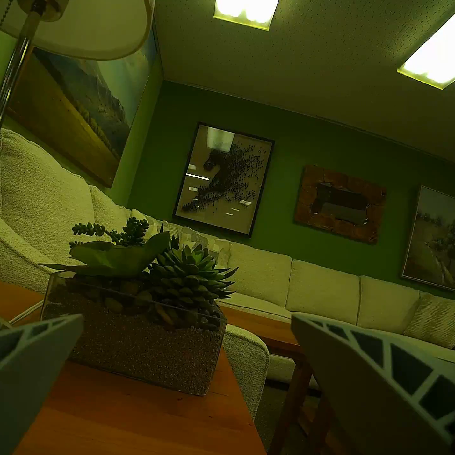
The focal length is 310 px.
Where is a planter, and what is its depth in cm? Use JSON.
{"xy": [134, 336], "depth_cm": 33.2}
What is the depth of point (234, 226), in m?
2.941
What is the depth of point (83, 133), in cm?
161.7
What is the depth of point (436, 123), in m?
2.517
